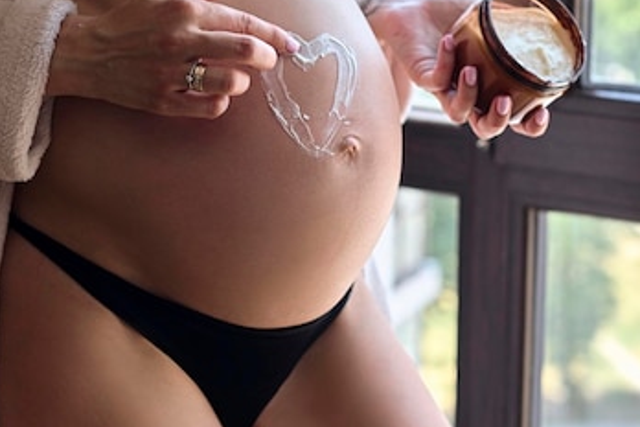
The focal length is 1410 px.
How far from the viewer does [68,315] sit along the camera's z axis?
3.93ft

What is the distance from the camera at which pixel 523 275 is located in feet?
5.54

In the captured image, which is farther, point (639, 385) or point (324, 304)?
point (639, 385)

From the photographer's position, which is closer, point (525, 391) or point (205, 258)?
point (205, 258)

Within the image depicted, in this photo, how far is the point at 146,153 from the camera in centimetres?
117

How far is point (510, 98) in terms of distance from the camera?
4.12 feet

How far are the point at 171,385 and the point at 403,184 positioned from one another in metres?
0.63

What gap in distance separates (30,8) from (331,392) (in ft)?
1.47

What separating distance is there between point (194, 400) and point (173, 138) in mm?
233

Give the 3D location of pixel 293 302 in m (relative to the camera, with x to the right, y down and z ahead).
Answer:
(-0.02, 0.08, 1.23)

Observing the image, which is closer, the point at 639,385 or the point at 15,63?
the point at 15,63

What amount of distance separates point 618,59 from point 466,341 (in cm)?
39

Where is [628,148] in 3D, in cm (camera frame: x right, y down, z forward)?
(34, -7, 156)

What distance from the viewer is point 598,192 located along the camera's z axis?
160 centimetres

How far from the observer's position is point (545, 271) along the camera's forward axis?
67.5 inches

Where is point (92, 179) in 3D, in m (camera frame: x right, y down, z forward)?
(-0.19, -0.03, 1.19)

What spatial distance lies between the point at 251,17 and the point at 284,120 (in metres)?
0.10

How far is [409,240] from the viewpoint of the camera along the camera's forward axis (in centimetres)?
193

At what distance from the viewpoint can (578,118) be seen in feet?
5.23

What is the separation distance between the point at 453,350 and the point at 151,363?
2.52 ft

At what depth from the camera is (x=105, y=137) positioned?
118 cm
